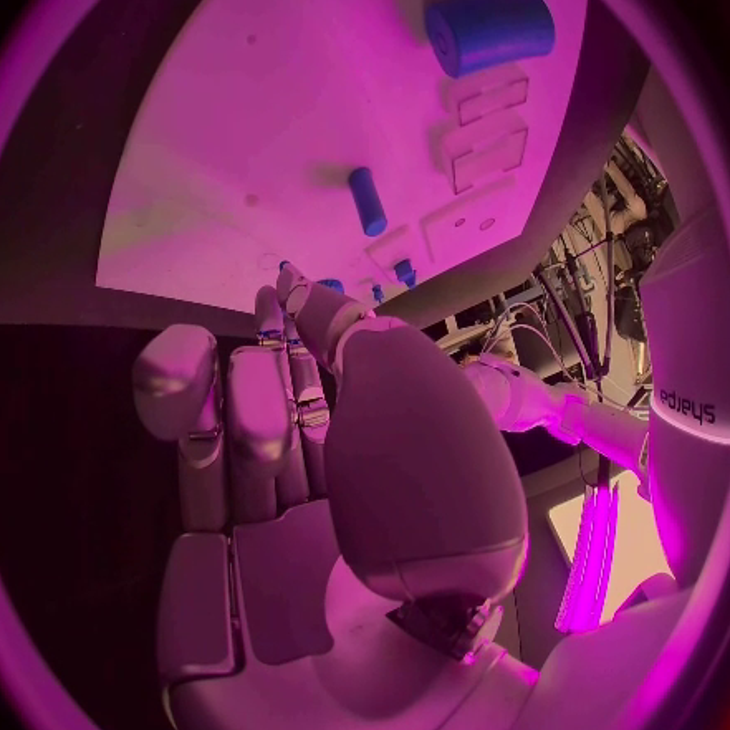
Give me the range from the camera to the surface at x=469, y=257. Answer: About 33.2 centimetres.
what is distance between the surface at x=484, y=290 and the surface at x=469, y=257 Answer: About 28.8 centimetres.
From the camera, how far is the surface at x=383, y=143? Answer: About 12.3 centimetres.
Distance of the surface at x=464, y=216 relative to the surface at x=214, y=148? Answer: About 23.8 centimetres.
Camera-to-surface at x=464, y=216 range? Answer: About 21.7 centimetres.
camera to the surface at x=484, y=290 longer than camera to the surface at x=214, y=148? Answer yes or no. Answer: Yes.
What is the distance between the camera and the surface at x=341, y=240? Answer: About 20.9 centimetres.
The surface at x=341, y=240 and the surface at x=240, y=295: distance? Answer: About 12.2 centimetres.
